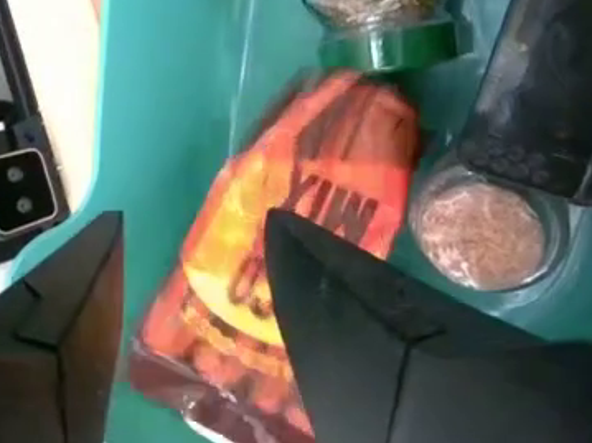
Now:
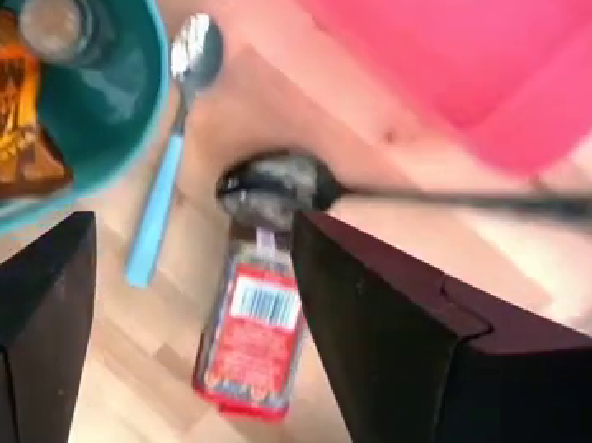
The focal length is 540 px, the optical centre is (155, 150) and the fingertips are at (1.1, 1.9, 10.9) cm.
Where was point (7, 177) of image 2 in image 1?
[270, 402]
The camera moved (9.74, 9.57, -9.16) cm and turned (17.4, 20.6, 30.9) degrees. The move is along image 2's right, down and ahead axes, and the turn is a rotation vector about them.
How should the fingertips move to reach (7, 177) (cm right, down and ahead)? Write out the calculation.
Same point in image 1: (270, 402)
Lens distortion: small
Without the rotation = (270, 402) rotated by (-17.4, -20.6, -30.9) degrees = (260, 547)
Disparity in y = 547 - 177 = 370 px
Pixels from centre = 547 - 150 = 397 px
Depth = (focal length · move down - pixels from centre · move ahead) / disparity = (540 · 9.57 - 397 · (-9.16)) / 370 = (5167.8 - (-3636.52)) / 370 = 8804.32 / 370 = 23.8 cm
Right of the camera = (x - centre x) · depth / focal length = (7 - 155) · 23.8 / 540 = -6.5 cm
Down from the camera = (y - centre y) · depth / focal length = (177 - 150) · 23.8 / 540 = 1.2 cm
From the fingertips = (right, down, depth) - fingertips = (-6.5, 1.2, 23.8) - (1.1, 1.9, 10.9) = (-7.6, -0.7, 12.9) cm
Is that point where the fingertips would close? no
